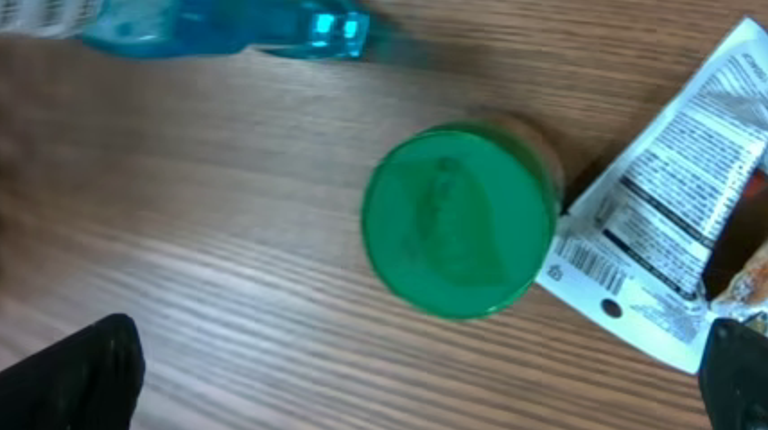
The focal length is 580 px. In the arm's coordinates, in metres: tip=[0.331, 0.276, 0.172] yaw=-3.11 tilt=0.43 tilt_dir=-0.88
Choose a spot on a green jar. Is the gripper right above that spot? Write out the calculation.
Green jar: pixel (465, 189)
Where the gripper would land: (505, 210)
Error right in the image: about -0.013 m
Error up in the image: about 0.006 m
Image right, in the arm's axes = (cos(yaw), sin(yaw)) = (cos(-3.11), sin(-3.11)) = (-1.000, -0.032)
Image up, in the arm's axes = (-sin(yaw), cos(yaw)) = (0.032, -1.000)
Move = error right * image right + error up * image up = -0.013 * (-1.000, -0.032) + 0.006 * (0.032, -1.000) = (0.013, -0.006) m
New position = tip + move = (0.331, 0.276) + (0.013, -0.006) = (0.344, 0.270) m
Distance to move = sqrt(0.013^2 + (-0.006)^2) = 0.014 m
Lined up (within 0.02 m)? 0.014 < 0.02, so yes
